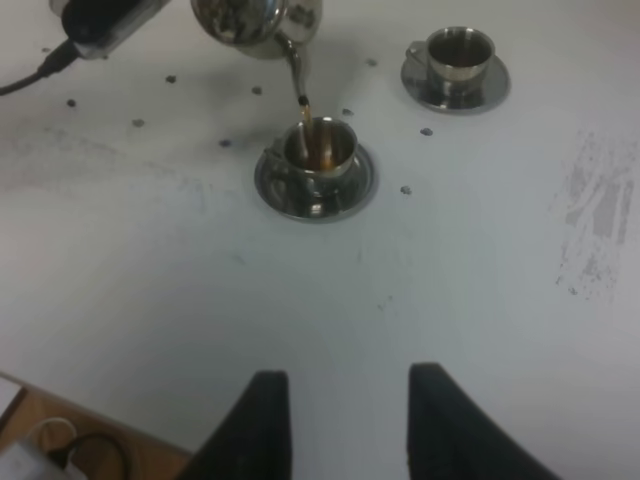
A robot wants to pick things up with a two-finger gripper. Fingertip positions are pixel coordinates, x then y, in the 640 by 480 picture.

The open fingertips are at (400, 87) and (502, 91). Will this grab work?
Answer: Yes

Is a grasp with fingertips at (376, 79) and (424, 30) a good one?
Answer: No

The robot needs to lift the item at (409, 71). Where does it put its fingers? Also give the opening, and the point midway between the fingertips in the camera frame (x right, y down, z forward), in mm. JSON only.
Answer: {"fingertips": [[398, 72], [501, 76]], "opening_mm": 89, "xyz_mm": [116, -150, 534]}

